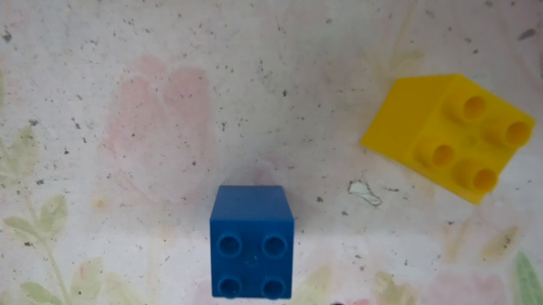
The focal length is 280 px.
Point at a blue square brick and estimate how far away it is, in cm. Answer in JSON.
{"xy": [252, 217], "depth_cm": 10.4}
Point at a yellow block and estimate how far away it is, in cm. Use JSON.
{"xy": [445, 127], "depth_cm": 9.5}
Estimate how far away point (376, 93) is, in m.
0.129
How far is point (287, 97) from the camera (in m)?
0.132
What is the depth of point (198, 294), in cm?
15.6
